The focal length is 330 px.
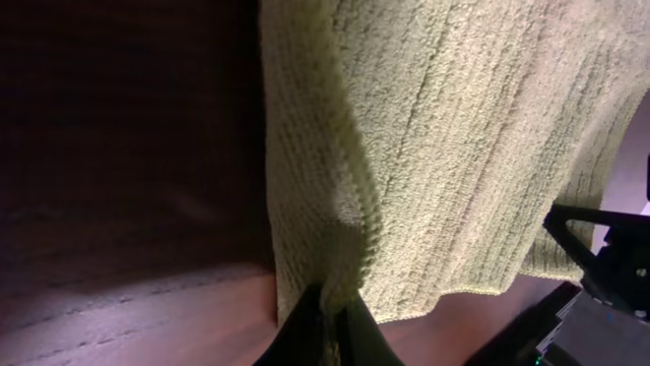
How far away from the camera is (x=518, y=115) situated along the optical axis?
0.463 ft

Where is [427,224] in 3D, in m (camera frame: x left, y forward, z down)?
(-0.042, 0.140, 0.017)

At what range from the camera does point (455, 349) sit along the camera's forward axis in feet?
0.935

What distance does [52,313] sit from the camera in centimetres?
7.0

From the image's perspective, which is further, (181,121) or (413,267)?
(413,267)

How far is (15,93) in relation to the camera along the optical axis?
0.169 ft

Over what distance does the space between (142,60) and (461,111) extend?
4.00 inches

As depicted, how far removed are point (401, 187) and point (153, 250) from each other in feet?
0.265

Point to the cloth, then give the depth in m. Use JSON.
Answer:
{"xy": [437, 132], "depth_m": 0.117}

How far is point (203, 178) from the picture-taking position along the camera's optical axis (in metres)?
0.077

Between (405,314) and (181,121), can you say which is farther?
(405,314)

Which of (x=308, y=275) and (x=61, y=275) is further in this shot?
(x=308, y=275)

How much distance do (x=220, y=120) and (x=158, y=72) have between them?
1.6cm

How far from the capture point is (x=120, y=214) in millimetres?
69

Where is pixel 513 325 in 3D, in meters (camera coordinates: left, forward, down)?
(-0.220, 0.386, 0.168)

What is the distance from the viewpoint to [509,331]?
1.261 ft

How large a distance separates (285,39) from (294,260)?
2.34 inches

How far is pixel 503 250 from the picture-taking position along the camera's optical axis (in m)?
0.196
